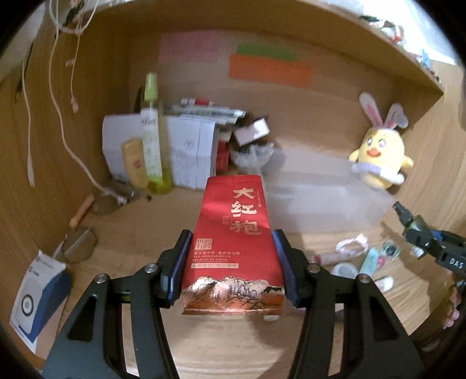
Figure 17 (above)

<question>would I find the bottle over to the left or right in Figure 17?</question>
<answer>Left</answer>
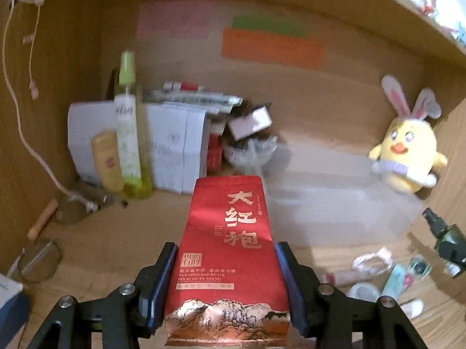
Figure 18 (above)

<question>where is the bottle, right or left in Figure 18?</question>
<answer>Left</answer>
